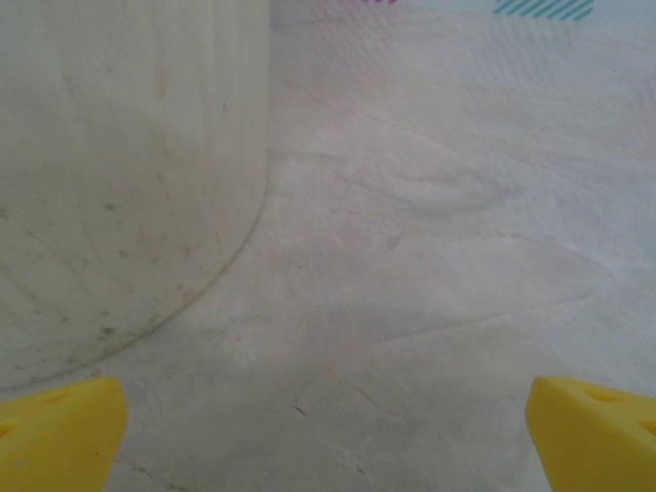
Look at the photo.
<question>If you stretched a string from pixel (224, 223) straight to pixel (330, 187), how long would it be? [cm]</question>
<answer>7.6 cm</answer>
<question>Checking: how far is pixel (563, 281) from my camera right now? [cm]</question>
<answer>18.1 cm</answer>
<question>Estimate the distance from the camera to pixel (299, 300). [cm]</question>
<answer>17.0 cm</answer>
<question>Quick one: depth of pixel (622, 220)? [cm]</question>
<answer>20.7 cm</answer>
<question>Camera distance of pixel (259, 305)? [cm]</question>
<answer>16.7 cm</answer>
<question>How far into the scene is pixel (620, 259), counting from the camera? [cm]</question>
<answer>19.1 cm</answer>
<question>Pixel (330, 187) and pixel (224, 223): which one is nearer to the camera?</question>
<answer>pixel (224, 223)</answer>
